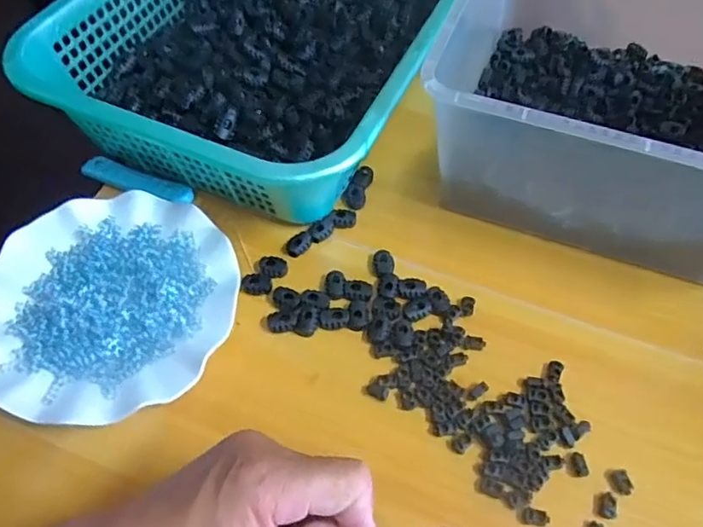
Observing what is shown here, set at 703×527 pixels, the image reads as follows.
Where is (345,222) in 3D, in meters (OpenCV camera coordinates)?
(-0.005, -0.035, 0.481)

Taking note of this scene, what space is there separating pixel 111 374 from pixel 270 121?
22.0 centimetres

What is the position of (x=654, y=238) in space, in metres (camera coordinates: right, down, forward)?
(0.231, -0.019, 0.427)

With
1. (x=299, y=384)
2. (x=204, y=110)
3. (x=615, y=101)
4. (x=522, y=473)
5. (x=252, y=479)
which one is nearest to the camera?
(x=252, y=479)

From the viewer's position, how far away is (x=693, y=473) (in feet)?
1.23

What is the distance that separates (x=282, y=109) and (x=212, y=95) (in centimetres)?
6.0

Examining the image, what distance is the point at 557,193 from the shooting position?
0.43 m

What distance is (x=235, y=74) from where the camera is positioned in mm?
481

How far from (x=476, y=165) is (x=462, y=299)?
0.10 metres

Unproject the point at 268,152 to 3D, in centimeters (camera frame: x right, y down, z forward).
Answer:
(-6.5, -8.7, 45.5)

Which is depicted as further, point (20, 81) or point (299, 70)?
point (299, 70)

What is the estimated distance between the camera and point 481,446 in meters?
0.38

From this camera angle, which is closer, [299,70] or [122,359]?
[122,359]

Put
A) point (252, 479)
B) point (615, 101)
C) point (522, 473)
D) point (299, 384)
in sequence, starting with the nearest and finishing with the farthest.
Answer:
point (252, 479)
point (522, 473)
point (299, 384)
point (615, 101)

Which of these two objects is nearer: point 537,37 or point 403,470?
point 403,470

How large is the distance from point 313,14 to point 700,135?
0.36m

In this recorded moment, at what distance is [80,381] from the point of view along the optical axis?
399 mm

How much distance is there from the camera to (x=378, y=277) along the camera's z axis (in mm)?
450

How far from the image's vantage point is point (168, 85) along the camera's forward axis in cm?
51.5

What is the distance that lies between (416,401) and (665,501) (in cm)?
17.4

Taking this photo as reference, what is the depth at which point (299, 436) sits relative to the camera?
1.308ft

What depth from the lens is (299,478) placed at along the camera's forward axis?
252mm

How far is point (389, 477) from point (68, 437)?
0.21m
